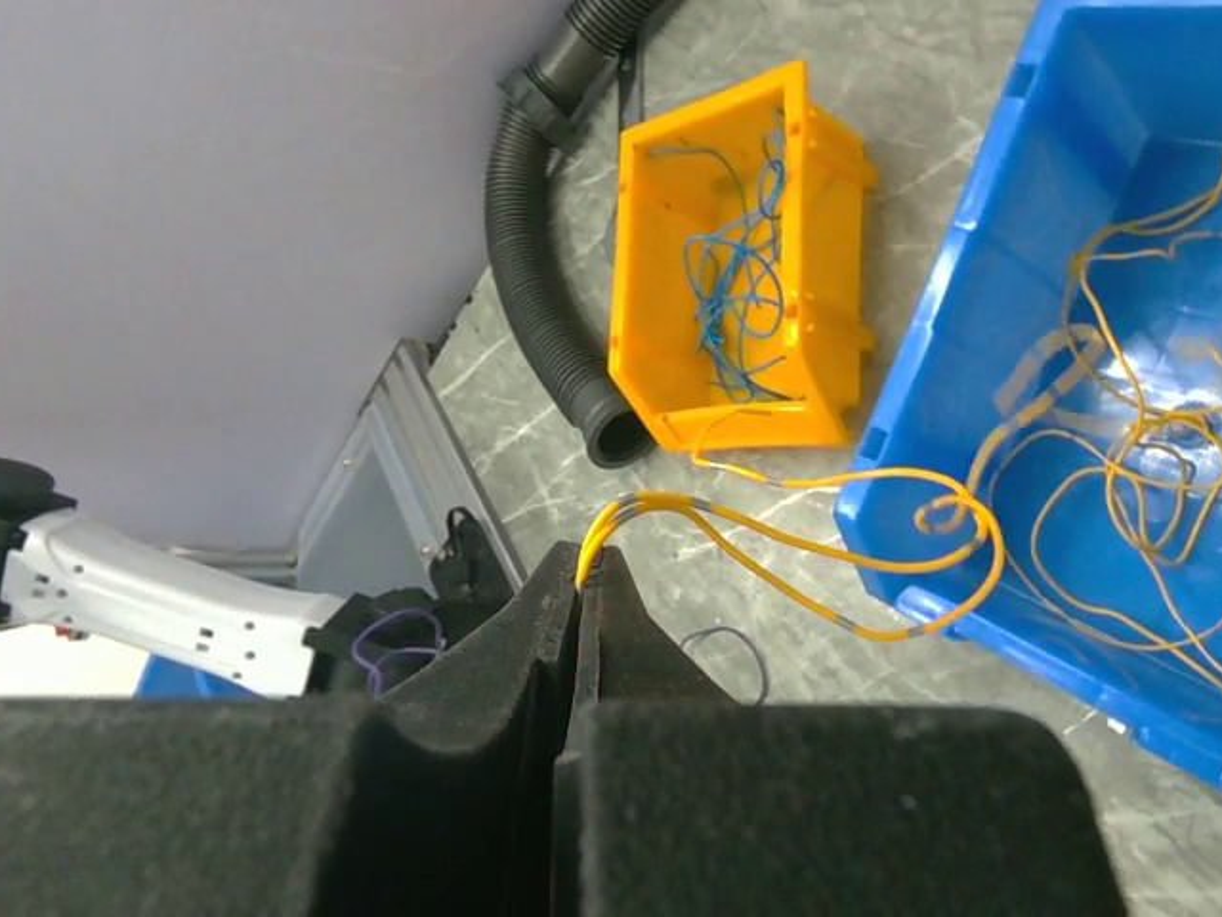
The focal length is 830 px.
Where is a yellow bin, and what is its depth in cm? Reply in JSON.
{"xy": [678, 195], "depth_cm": 48.8}
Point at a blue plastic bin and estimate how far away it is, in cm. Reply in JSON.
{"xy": [1140, 77], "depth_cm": 30.2}
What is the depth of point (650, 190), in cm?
47.1
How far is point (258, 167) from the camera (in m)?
0.58
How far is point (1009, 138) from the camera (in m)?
0.29
